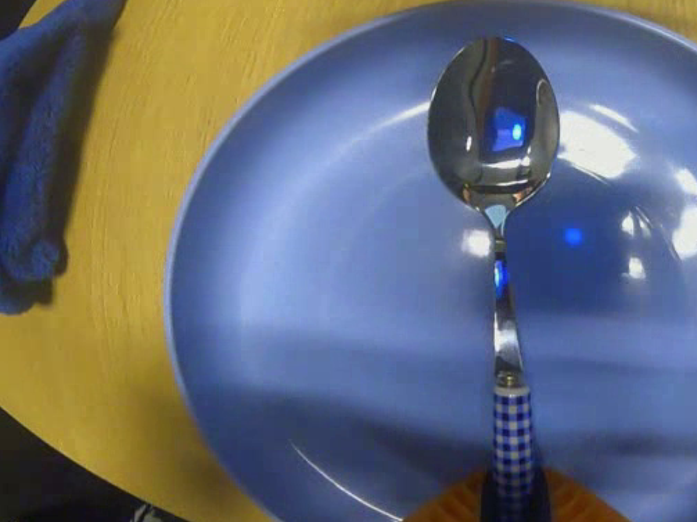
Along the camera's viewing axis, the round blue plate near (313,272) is 15 centimetres out.
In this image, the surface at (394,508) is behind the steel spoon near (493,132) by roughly 3 centimetres.
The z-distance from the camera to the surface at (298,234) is 15 centimetres.
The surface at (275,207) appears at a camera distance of 15 centimetres.
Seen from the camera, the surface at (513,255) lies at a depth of 13 centimetres.
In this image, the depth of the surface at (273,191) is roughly 15 centimetres.
